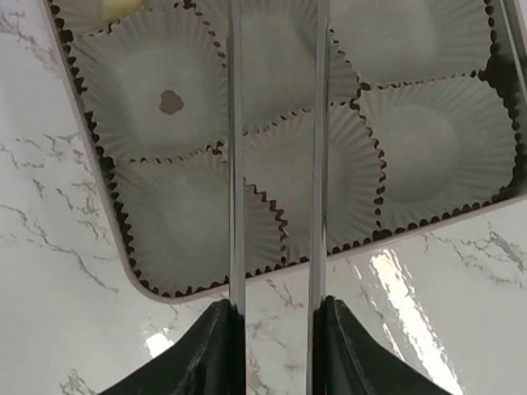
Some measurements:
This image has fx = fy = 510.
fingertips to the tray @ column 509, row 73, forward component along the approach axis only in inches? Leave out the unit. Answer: 4.8
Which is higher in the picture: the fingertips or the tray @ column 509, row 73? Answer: the tray @ column 509, row 73
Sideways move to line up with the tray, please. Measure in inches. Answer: right: 4.0
